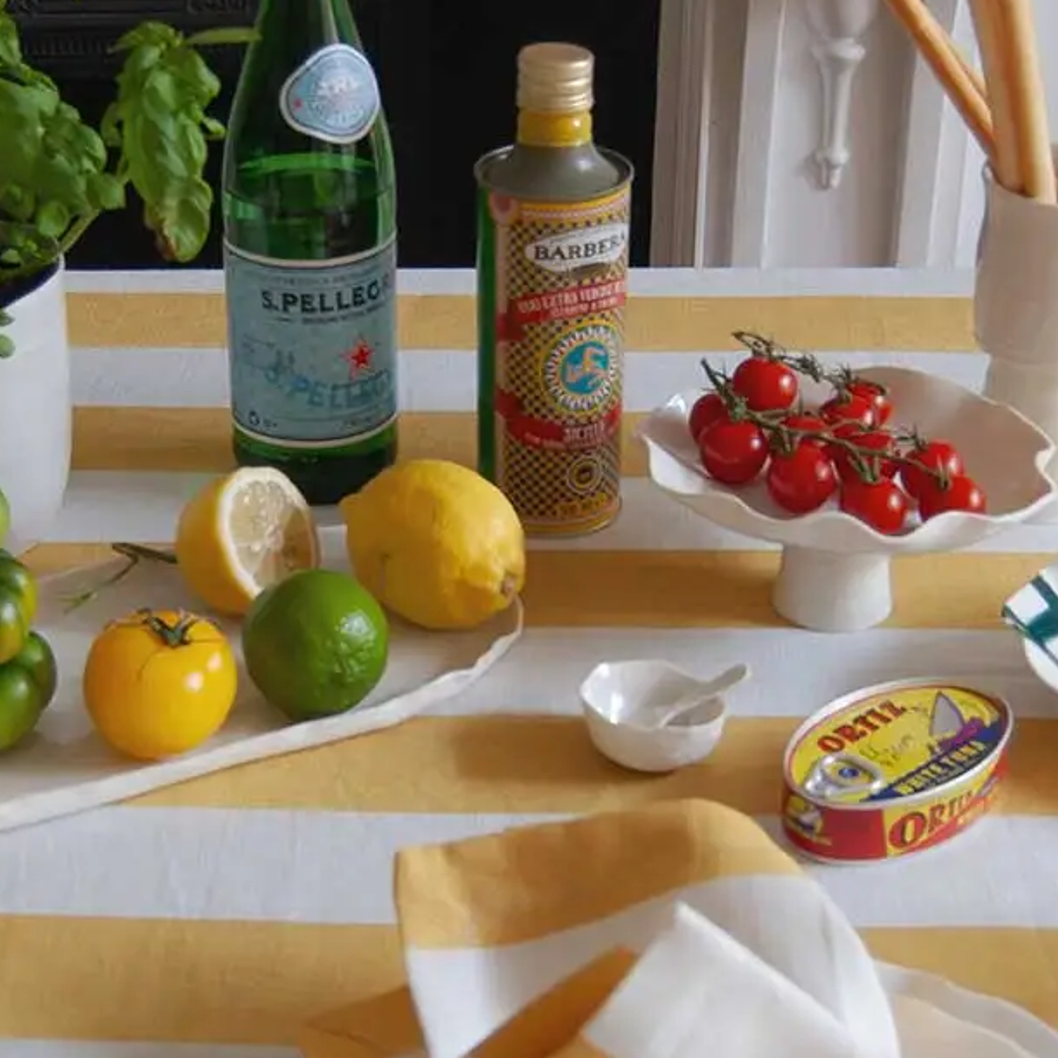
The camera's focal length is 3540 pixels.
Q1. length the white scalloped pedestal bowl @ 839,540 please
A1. Looks like 0.16 m.

